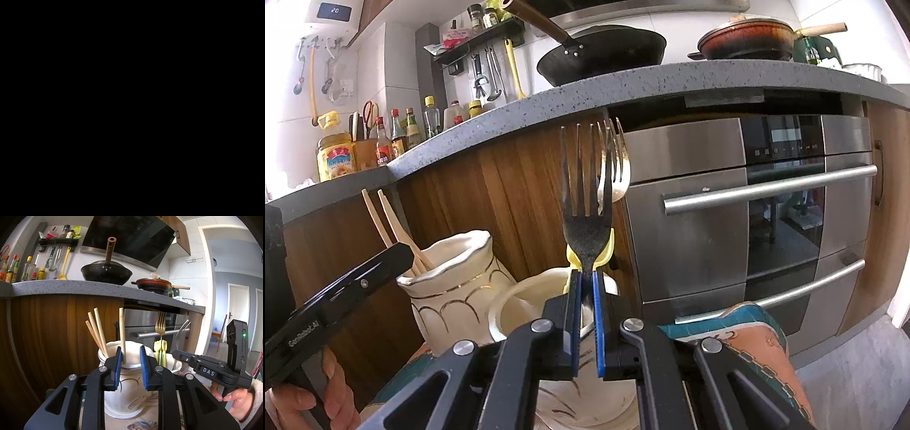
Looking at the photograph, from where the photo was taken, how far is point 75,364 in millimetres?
335

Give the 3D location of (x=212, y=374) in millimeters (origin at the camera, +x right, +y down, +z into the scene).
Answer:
(115, 71, 96)

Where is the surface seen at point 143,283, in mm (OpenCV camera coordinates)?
(105, -342, 798)

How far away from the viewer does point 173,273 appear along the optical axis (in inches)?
50.65

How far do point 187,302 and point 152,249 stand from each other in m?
0.699

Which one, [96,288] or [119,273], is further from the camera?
[119,273]

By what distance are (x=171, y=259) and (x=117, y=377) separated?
1.731 meters

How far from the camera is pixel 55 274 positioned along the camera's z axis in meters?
0.594

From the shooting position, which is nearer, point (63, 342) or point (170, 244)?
point (63, 342)

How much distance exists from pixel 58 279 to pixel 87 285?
2.077ft

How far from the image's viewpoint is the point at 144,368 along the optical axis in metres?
0.089

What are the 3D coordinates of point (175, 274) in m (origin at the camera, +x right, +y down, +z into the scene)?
(0.649, -0.742, 1.264)

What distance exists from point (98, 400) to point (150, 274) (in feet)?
4.365

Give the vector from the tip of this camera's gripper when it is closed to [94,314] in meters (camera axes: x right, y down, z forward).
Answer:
(-0.132, -0.073, 0.214)

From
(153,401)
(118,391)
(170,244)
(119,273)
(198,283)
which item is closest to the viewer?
(118,391)

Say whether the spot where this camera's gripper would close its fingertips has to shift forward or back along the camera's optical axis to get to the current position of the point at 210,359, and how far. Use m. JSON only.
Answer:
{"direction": "forward", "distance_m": 0.036}

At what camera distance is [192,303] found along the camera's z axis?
0.987 m

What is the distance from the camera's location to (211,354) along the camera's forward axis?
1.632 metres

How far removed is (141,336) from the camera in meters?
0.431

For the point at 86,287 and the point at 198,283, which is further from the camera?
the point at 198,283

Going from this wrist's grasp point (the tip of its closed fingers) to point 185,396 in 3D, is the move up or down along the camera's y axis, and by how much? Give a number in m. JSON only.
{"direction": "down", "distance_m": 0.023}

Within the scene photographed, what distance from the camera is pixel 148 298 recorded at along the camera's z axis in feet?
1.412

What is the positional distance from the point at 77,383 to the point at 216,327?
380.7cm

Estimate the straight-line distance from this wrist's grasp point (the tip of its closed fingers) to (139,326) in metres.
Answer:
0.346

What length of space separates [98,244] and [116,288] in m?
0.715

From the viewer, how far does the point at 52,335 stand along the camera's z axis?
269 mm

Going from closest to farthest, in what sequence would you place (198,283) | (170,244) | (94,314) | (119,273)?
(94,314), (119,273), (170,244), (198,283)
